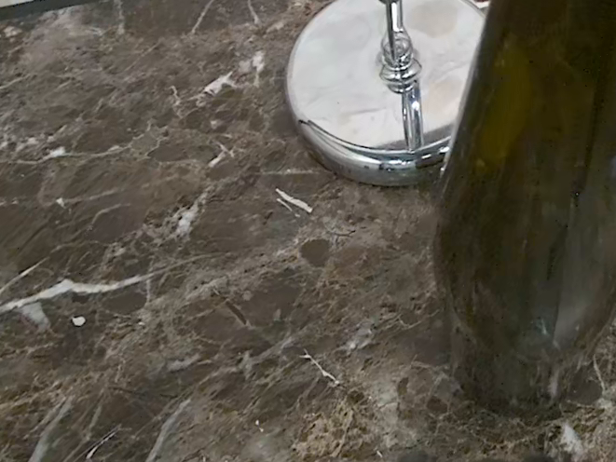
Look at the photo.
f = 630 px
Q1. Between pixel <568, 157> and pixel <64, 20>, which is further from where the shot was taken?
A1. pixel <64, 20>

Q2. Tell me how far into the scene pixel <85, 401> sits, measured from the camera. (in cm) Digits only.
A2. 38.0

Q3. How far is pixel <15, 292> from me, looking through this camera, in cm? Digits only.
A3. 41.4

Q4. Pixel <406, 146> is less than 70 cm from camera, true? Yes or no?
A4. Yes

Q5. Next, the distance between pixel <85, 401> and pixel <406, 146>. (in cm) Digits only.
A5. 19.8

Q6. I'd like to know the distance between pixel <15, 292> and pixel <364, 346>. (in cm) Digits only.
A6. 18.7

